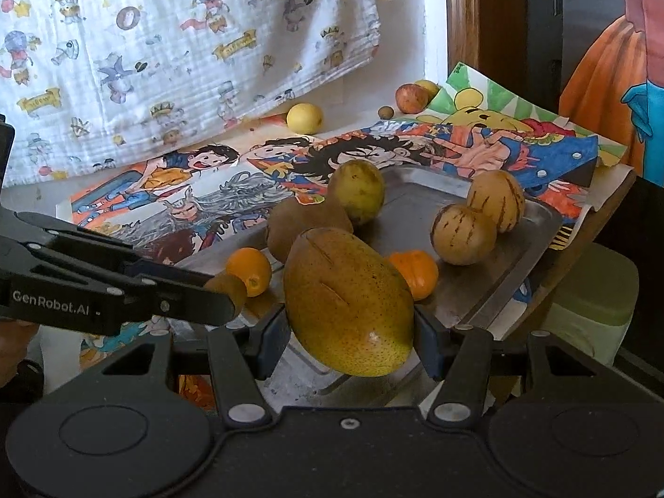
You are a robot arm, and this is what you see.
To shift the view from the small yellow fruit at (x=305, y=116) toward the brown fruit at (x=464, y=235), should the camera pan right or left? Right.
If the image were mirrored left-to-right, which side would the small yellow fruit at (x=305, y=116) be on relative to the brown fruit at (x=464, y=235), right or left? Right.
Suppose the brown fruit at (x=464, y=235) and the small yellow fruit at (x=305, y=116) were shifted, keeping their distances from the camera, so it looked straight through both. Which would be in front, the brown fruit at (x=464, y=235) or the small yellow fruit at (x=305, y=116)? The brown fruit.
